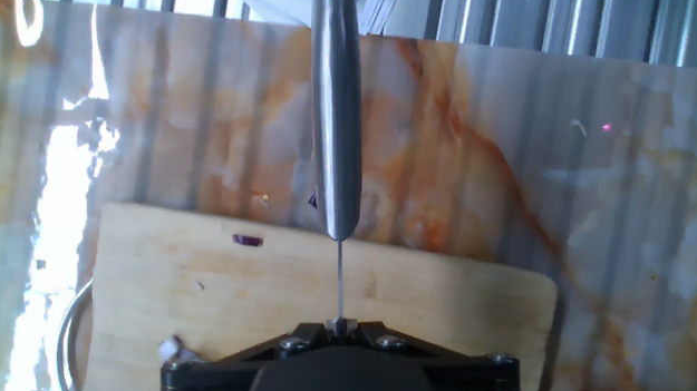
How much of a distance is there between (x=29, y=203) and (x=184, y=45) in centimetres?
17.2

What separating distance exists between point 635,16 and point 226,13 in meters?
0.312

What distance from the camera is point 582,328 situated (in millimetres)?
386

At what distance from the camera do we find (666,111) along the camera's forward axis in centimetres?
38.1

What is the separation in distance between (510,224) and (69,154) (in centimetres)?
34.3

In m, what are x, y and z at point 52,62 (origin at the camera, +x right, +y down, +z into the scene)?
(-0.227, -0.102, 0.390)

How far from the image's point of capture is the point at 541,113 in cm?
38.4

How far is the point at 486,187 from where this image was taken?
1.268 ft

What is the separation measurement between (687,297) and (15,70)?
54.3 cm

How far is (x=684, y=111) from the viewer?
0.381 metres

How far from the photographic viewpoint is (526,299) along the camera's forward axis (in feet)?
1.215

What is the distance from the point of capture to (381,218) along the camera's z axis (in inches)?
15.32

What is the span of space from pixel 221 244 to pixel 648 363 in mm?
336

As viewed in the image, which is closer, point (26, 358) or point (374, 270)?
point (374, 270)

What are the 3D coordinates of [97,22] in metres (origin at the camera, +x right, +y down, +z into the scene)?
(-0.193, -0.133, 0.389)

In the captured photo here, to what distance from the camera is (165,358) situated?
0.374 metres

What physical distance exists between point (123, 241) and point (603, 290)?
0.364m

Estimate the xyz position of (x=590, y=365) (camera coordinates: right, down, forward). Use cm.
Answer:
(18.5, 13.0, 38.7)

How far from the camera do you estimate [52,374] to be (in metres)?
0.397
